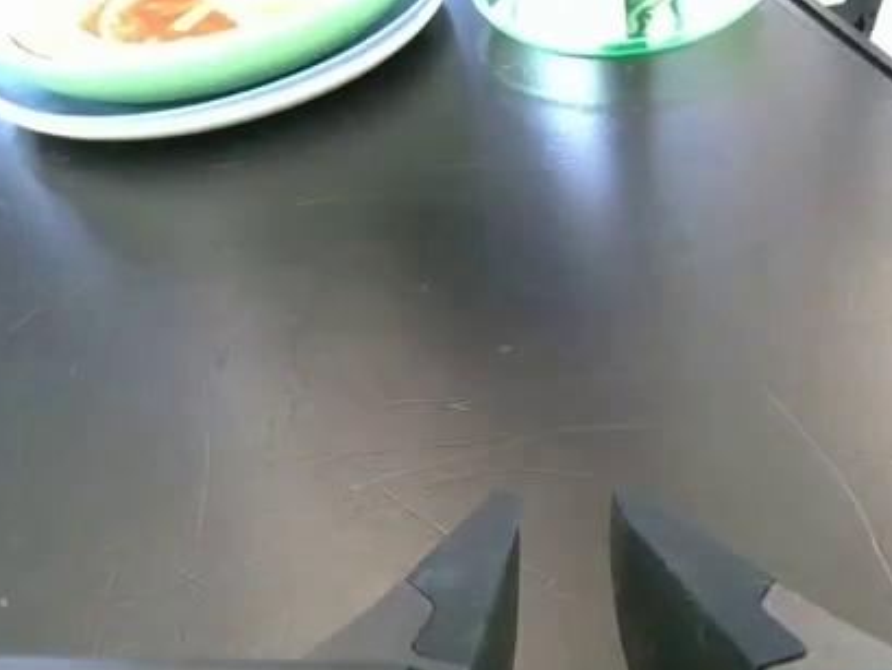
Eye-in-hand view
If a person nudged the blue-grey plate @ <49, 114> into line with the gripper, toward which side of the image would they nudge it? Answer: right
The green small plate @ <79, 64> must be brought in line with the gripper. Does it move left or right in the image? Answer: right
